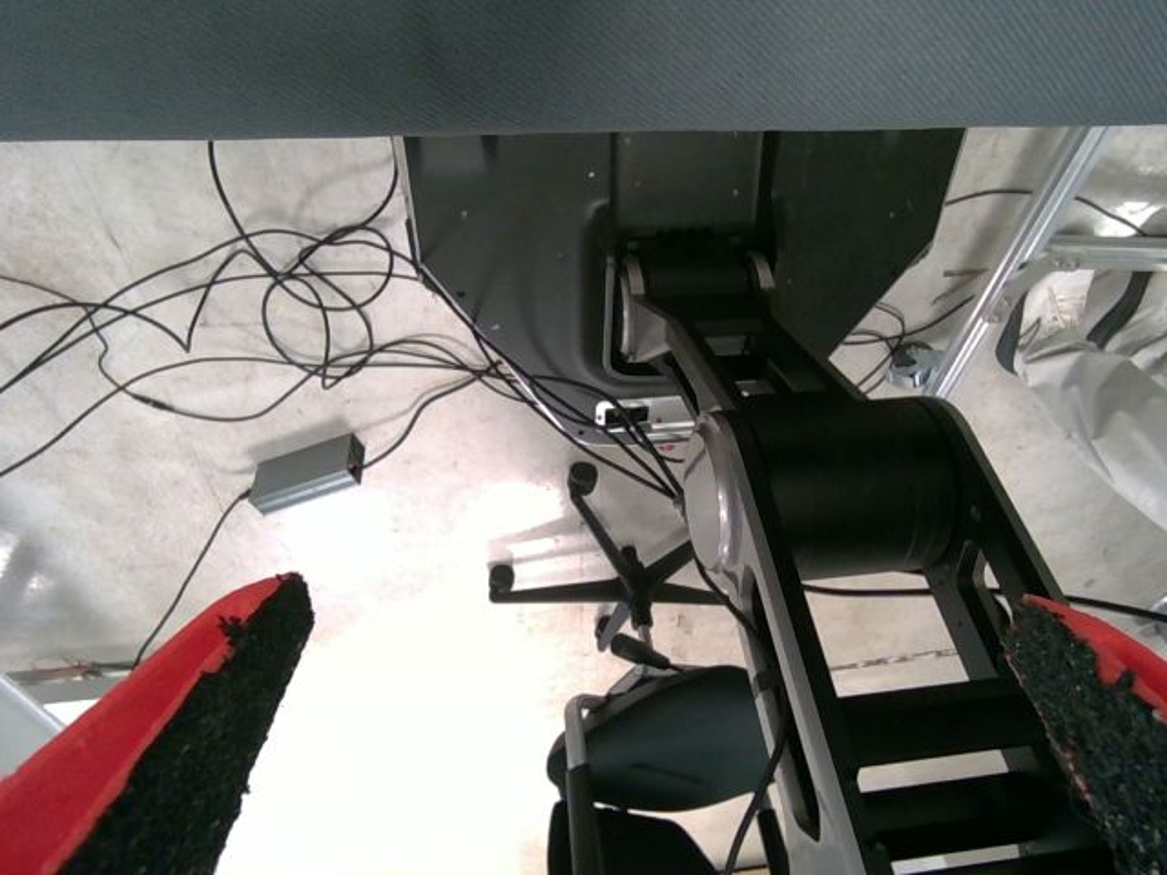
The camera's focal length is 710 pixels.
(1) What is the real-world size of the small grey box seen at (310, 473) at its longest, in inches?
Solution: About 8.7 in.
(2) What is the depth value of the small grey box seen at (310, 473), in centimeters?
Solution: About 130.8 cm.
